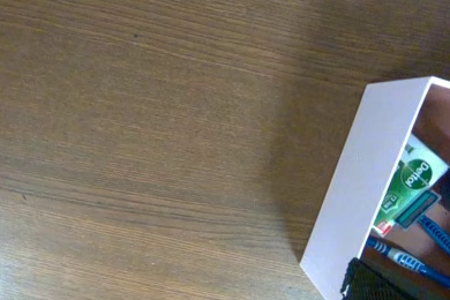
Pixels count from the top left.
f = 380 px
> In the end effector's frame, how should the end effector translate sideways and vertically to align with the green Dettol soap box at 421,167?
Right 22.3 cm / down 8.8 cm.
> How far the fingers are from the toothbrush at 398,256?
35.7 cm.
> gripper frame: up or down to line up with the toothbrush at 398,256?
Down.
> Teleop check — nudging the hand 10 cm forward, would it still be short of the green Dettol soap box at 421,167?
Yes.
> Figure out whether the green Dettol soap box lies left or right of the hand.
Right.
